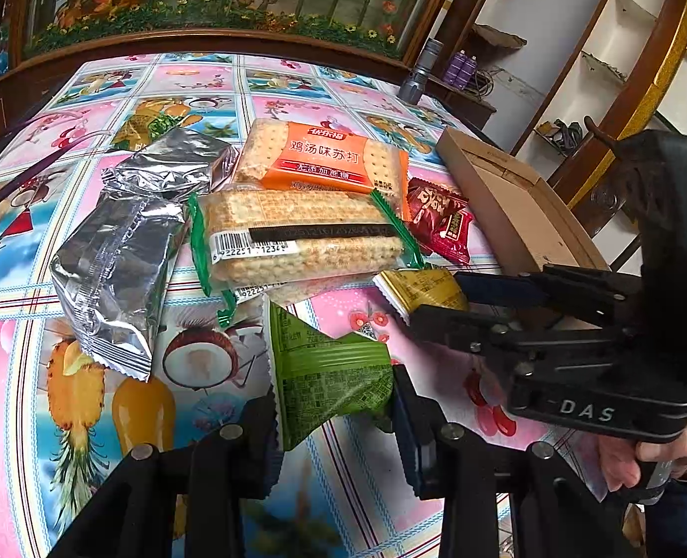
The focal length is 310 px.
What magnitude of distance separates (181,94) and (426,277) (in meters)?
0.35

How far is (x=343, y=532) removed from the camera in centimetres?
8.9

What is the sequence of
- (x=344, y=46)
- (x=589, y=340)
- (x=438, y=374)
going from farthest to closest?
(x=344, y=46)
(x=438, y=374)
(x=589, y=340)

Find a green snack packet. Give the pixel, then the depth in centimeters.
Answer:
[331,373], 9.6 centimeters

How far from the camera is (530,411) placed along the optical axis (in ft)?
0.27

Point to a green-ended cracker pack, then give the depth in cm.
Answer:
[300,243], 12.7 cm

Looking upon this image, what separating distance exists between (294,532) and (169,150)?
223 millimetres

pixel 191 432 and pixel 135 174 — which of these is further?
pixel 135 174

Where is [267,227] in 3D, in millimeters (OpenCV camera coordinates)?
(-32, -22, 126)

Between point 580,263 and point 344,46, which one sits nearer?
point 580,263

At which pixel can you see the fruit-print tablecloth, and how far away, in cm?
(144, 415), 9.5 cm

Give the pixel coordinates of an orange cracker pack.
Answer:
(328, 160)

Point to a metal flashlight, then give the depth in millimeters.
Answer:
(420,77), 498 millimeters

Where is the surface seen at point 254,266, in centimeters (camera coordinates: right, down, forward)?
(-3.5, -0.5, 11.6)

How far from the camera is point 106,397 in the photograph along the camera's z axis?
9.2cm

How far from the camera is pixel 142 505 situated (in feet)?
0.14

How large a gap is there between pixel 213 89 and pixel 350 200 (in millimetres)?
311

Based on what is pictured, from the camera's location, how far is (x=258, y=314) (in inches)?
5.55

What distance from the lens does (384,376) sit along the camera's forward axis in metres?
0.10

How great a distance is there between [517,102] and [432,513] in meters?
1.91

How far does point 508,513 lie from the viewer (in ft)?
0.35

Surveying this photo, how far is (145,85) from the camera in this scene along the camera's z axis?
0.29 meters
